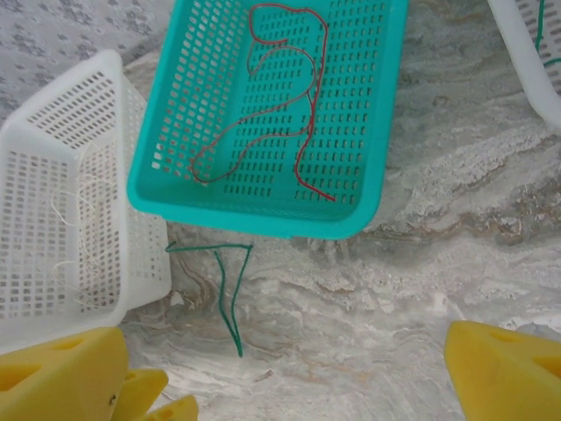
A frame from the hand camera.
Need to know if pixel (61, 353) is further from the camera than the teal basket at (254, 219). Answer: no
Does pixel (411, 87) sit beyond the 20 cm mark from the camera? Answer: yes
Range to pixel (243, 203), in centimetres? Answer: 41.0 cm
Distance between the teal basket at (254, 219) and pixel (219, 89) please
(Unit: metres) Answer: 0.230 m
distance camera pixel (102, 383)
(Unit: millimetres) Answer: 83 mm
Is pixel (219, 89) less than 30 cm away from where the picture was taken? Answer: no
